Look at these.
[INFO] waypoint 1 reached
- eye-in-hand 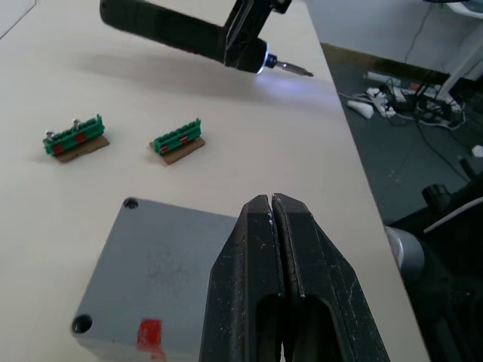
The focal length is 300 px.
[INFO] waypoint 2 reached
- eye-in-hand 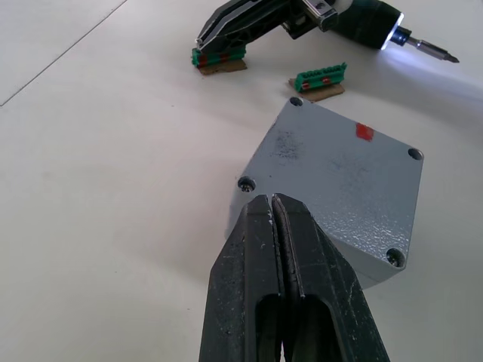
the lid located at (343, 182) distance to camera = 13 centimetres
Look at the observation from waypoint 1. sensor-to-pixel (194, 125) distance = 26 centimetres
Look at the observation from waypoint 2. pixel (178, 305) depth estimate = 14 centimetres
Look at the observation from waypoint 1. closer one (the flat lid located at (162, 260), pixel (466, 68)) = The flat lid located at (162, 260)
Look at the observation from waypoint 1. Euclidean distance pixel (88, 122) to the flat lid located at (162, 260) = 15 centimetres
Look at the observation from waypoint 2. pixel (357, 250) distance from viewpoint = 12 centimetres
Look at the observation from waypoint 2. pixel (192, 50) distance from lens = 24 centimetres
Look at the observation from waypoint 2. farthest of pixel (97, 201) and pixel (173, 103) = Pixel (173, 103)
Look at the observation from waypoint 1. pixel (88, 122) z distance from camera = 24 centimetres
